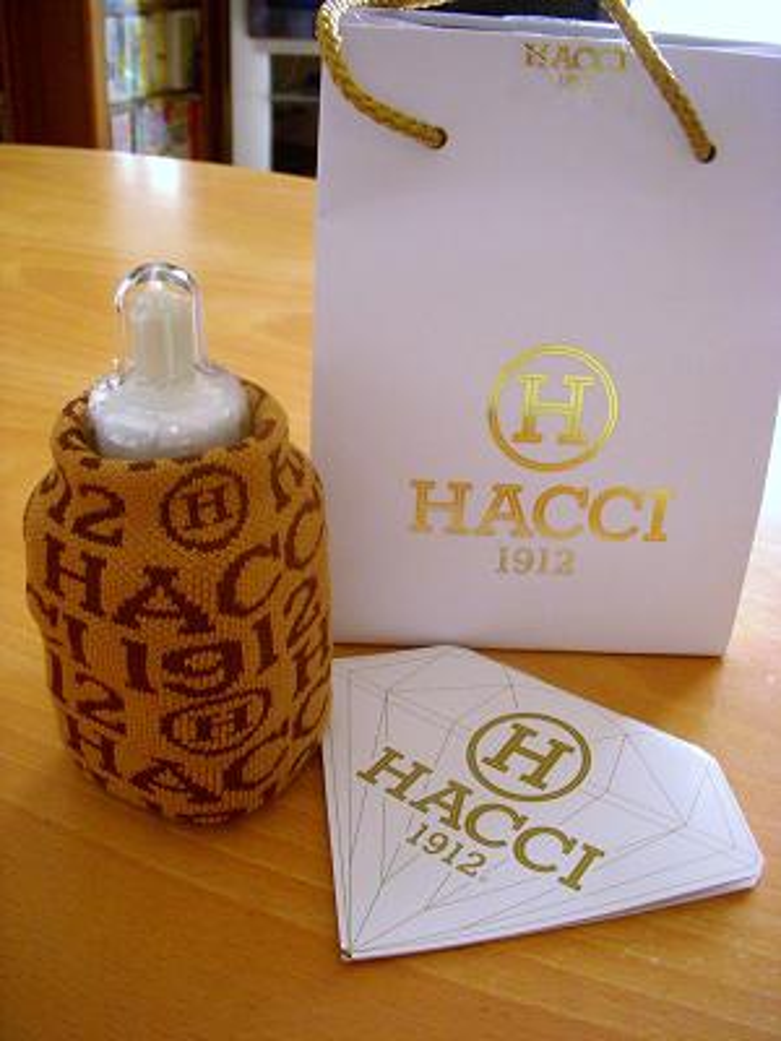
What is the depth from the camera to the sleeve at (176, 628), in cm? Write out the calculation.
Opposite edges: (246, 382), (246, 813)
Actual span across the view ≈ 11.0 cm
Span in pixels = 813 − 382 = 431 px
Focal length ≈ 1140 px
Distance from the camera = focal length × actual span / span in pixels = 1140 × 11.0 / 431 = 29.1 cm
